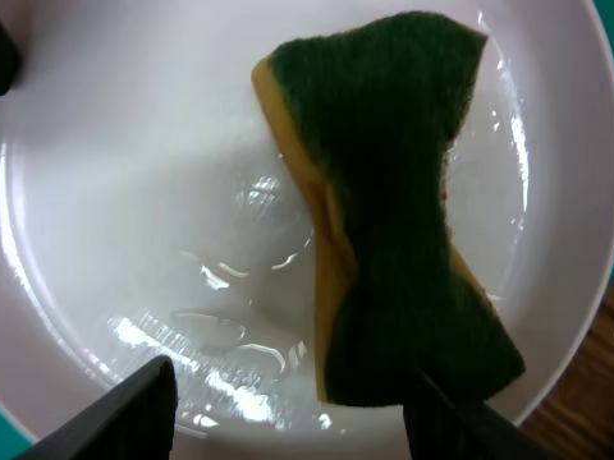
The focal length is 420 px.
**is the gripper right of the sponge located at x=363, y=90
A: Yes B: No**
B

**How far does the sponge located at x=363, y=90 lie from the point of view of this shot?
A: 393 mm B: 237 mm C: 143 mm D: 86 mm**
D

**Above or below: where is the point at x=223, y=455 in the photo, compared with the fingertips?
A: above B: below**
B

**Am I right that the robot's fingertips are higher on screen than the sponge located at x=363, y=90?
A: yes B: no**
B

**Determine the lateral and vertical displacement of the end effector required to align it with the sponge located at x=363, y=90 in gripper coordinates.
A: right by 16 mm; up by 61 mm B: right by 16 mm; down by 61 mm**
A

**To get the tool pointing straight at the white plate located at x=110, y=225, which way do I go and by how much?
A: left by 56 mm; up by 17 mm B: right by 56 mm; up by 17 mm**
A

